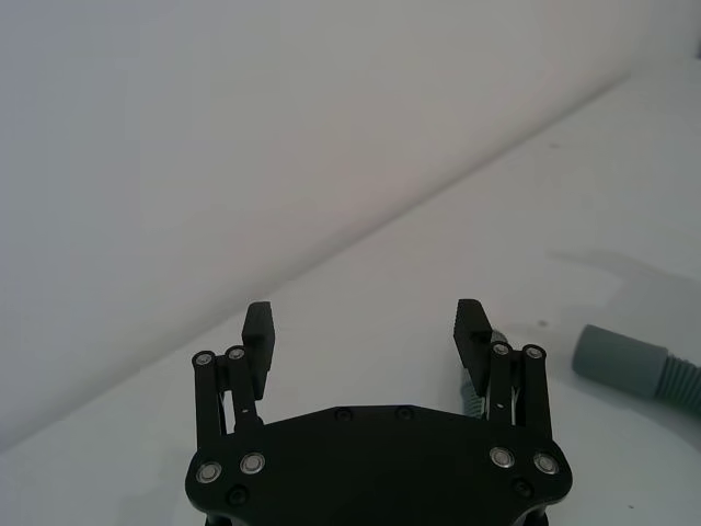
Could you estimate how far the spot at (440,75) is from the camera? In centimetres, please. roughly 39.4 centimetres
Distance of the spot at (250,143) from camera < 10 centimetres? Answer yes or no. no
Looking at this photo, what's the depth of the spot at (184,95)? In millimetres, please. roughly 275 millimetres
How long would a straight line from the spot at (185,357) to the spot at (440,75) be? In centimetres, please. roughly 32.4 centimetres
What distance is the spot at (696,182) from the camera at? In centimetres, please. roughly 35.1 centimetres
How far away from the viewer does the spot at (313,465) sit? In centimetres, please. roughly 8.9 centimetres
